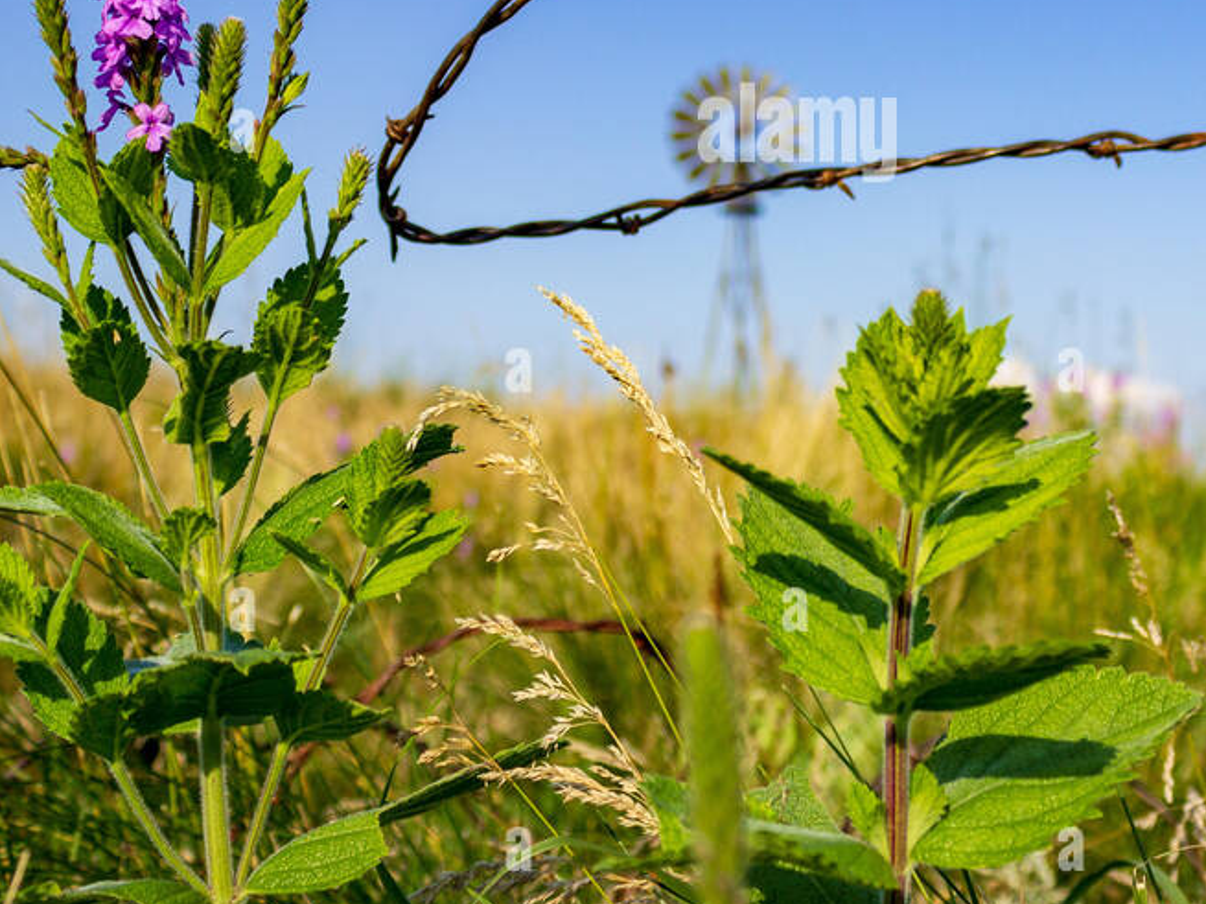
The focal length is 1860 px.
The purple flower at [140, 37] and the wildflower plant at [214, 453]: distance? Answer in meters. 0.105 m
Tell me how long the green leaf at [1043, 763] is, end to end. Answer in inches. Somewhere around 2.6 in.
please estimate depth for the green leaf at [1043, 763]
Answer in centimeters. 39.1 cm.
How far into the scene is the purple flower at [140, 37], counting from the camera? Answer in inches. Approximately 18.2 in.
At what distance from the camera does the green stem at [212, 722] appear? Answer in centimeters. About 44.7 cm from the camera.
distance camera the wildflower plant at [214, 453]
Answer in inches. The camera is 18.2 in from the wildflower plant at [214, 453].
